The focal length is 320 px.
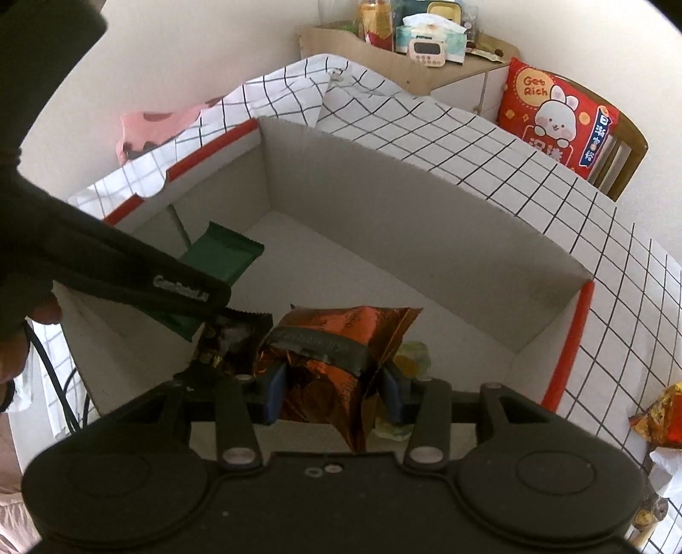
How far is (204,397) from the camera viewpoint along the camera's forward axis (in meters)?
0.08

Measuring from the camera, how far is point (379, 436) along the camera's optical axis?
18.5cm

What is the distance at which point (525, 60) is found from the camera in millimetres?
660

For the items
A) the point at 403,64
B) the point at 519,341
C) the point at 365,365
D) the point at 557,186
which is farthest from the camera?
the point at 403,64

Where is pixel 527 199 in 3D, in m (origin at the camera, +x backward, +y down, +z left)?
(-0.321, -0.110, -0.234)

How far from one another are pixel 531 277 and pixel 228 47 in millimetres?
661

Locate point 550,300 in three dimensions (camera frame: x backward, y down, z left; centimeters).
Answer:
(-16.5, 0.6, -13.5)

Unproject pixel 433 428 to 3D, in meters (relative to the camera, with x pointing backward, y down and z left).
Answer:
(-0.066, 0.032, -0.023)

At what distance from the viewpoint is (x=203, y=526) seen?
0.120 feet

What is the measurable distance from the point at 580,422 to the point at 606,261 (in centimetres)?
20.0

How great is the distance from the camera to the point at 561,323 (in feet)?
0.48

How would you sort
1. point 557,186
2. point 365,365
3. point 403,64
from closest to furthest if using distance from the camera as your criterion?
1. point 365,365
2. point 557,186
3. point 403,64

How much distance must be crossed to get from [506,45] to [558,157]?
397 mm

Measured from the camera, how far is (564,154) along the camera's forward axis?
25.81 inches

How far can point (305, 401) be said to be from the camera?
0.13m

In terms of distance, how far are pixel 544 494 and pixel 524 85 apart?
0.98 meters

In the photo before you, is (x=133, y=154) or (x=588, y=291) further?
(x=133, y=154)

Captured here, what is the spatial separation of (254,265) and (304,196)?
2.99 inches

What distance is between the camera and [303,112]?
41.0 cm

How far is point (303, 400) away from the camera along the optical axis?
0.13 meters

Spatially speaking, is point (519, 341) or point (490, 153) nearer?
point (519, 341)

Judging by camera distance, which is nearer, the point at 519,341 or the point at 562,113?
the point at 519,341
